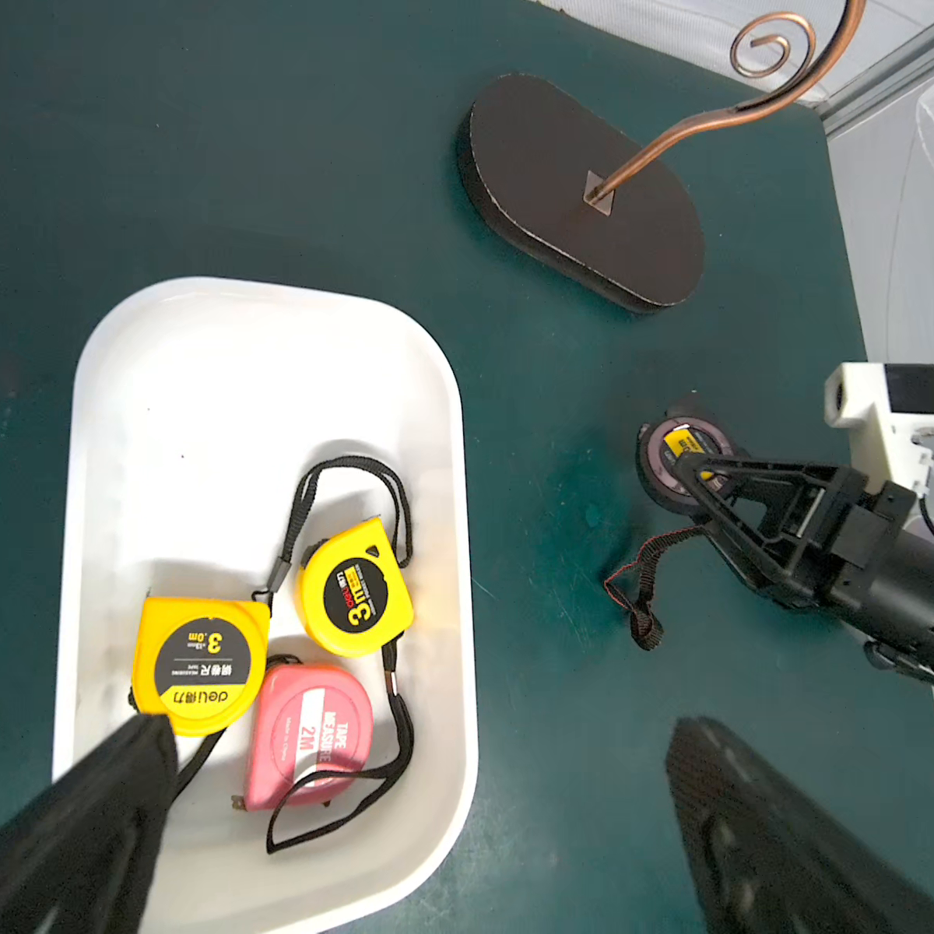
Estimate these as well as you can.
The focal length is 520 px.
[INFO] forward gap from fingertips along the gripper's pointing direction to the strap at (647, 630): 7.8in
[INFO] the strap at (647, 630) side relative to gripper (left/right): Right
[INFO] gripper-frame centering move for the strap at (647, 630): Right: 5.8in, down: 6.6in
